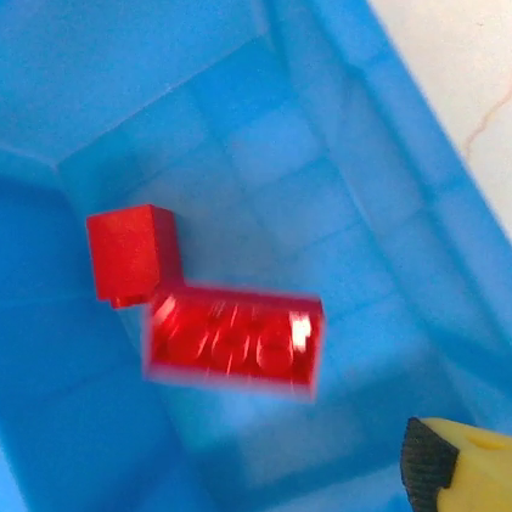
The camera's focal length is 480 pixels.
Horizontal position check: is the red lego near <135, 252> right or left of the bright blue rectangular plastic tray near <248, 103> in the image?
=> Left.
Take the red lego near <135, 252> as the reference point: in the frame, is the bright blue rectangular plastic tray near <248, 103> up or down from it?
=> Up.
